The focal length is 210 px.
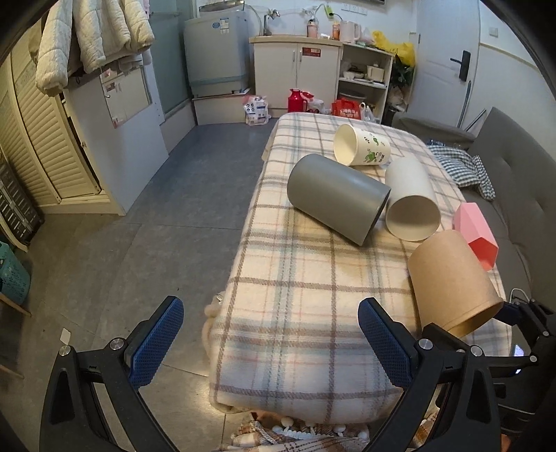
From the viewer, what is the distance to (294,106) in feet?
4.445

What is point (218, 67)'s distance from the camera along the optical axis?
130.2cm

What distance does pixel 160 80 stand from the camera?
1.071 meters

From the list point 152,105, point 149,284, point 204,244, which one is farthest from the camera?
point 152,105

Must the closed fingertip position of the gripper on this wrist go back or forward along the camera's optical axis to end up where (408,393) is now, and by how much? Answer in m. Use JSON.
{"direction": "back", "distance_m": 0.089}

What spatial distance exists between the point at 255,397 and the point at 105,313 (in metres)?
0.869

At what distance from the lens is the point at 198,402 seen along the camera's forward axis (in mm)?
491

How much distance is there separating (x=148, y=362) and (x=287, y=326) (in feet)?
0.423

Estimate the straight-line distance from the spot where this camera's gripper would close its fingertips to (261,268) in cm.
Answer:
8.0

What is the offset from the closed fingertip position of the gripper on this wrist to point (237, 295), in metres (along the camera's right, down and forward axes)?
(-0.031, 0.018, 0.062)

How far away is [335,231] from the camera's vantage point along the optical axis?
0.784ft

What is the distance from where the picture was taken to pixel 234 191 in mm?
1086

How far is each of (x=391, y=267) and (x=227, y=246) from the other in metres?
0.728

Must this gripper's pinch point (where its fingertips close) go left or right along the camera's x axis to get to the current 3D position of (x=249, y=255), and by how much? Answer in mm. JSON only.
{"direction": "left", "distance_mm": 21}

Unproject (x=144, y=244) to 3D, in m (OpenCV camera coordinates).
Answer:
(-0.584, 0.030, 0.872)

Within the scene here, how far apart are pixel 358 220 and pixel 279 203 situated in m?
0.109

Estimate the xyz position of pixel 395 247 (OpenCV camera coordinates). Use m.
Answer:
(0.149, 0.011, 0.224)

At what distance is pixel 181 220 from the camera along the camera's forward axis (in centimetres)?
95.9

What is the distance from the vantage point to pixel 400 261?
0.211m

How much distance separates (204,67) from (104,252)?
5.188ft

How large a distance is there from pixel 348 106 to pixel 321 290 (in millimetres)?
1789

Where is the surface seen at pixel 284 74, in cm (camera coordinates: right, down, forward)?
(11.8, -135.7, 140.1)

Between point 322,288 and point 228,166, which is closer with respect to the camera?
point 322,288

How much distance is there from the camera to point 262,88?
151.7 cm

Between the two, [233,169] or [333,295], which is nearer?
[333,295]

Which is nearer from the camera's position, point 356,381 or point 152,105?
point 356,381

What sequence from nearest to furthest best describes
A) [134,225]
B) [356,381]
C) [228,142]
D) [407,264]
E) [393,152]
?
[356,381] → [407,264] → [393,152] → [134,225] → [228,142]
